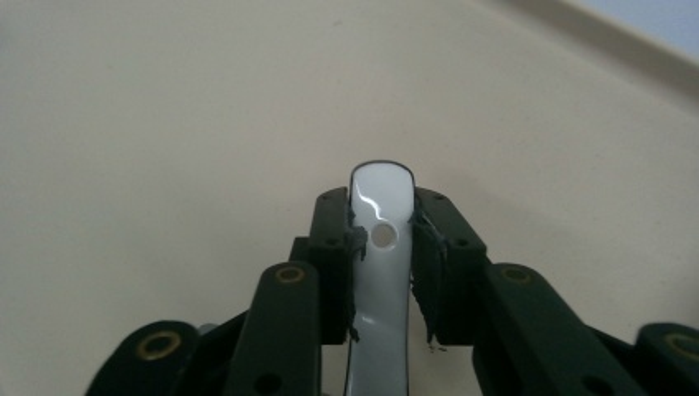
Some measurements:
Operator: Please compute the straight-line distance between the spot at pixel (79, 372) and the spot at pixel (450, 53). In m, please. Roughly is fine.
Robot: 0.20 m
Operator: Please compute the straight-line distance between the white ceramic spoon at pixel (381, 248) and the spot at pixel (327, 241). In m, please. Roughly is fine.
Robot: 0.02 m
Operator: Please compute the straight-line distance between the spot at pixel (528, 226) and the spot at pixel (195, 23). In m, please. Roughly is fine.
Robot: 0.18 m
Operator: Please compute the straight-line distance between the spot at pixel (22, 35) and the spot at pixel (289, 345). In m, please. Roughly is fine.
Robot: 0.26 m
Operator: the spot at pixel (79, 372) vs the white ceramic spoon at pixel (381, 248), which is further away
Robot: the spot at pixel (79, 372)
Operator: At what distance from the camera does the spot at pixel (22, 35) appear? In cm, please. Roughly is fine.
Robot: 20 cm
